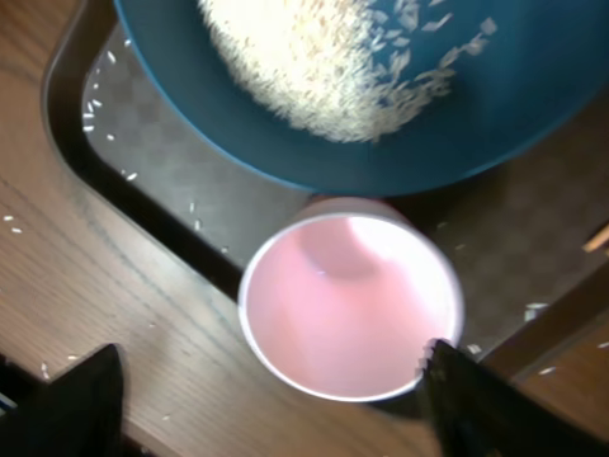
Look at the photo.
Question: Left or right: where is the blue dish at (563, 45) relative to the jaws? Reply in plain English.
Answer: In the photo, the blue dish at (563, 45) is found to the right of the gripper.

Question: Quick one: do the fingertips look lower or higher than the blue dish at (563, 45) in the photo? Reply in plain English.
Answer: The fingertips are lower in the photo.

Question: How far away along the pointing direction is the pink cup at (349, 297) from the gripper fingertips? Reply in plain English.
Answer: Depth-wise, along the approach, the pink cup at (349, 297) lies in front of the fingers by 10.8 cm.

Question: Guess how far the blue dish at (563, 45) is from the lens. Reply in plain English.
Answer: From the viewpoint of this photo, the blue dish at (563, 45) is 15.6 cm away.

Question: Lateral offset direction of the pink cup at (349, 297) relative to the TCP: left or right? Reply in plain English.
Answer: To bring the tool in line with the pink cup at (349, 297), nudge it right.

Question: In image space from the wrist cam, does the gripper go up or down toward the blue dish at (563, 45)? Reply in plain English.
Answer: To line up on the blue dish at (563, 45), the camera view shows the gripper should go up.

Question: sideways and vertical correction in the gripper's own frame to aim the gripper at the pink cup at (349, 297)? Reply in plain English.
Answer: The sideways and vertical offset from the gripper's axis to the pink cup at (349, 297) is 4.2 cm right and 5.2 cm down.

